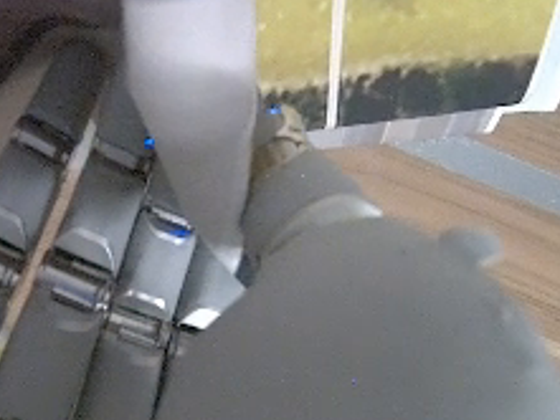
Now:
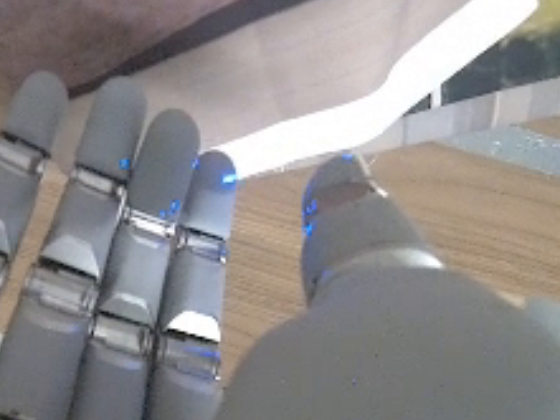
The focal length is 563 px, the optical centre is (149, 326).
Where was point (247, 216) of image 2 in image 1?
hidden
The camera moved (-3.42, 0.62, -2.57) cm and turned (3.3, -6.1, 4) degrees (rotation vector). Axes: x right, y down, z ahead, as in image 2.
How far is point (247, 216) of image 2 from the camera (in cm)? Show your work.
In image 1: hidden, so can't triangulate
Estimated depth ≈ 36.2 cm
